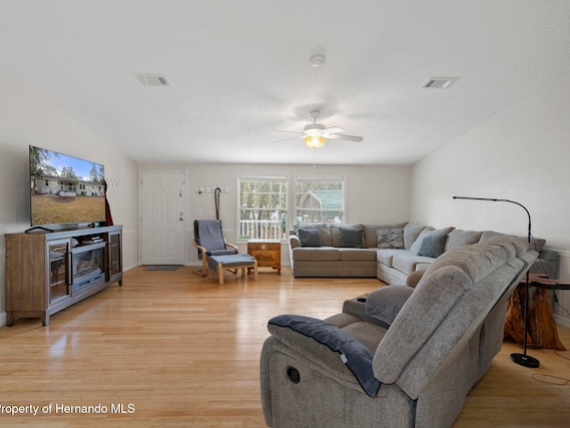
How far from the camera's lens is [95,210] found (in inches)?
154

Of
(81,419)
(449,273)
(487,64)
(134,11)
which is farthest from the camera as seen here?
(487,64)

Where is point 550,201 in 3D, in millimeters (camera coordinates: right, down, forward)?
(2755, -124, 3089)

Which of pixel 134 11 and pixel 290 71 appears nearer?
pixel 134 11

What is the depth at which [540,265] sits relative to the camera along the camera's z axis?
2.99m

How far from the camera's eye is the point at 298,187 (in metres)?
6.52

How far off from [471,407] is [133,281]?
15.5 ft

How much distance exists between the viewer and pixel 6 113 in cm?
276

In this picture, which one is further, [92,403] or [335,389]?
[92,403]

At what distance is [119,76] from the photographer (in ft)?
8.95

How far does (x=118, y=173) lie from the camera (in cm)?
520

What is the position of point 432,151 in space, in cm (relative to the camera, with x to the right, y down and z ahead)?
(279, -118, 555)

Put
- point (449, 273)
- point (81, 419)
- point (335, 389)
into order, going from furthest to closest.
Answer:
point (81, 419)
point (335, 389)
point (449, 273)

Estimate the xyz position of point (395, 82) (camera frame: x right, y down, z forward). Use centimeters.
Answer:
(110, -131, 291)

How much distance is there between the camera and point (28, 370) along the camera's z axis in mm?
1979

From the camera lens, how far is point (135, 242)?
19.7ft

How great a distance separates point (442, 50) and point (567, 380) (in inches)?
102

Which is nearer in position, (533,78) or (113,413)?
(113,413)

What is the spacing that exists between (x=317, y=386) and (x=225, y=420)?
68 cm

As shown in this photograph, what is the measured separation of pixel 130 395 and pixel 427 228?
5.17m

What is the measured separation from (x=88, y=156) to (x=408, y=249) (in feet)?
18.5

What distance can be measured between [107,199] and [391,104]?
179 inches

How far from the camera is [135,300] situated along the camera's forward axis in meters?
3.67
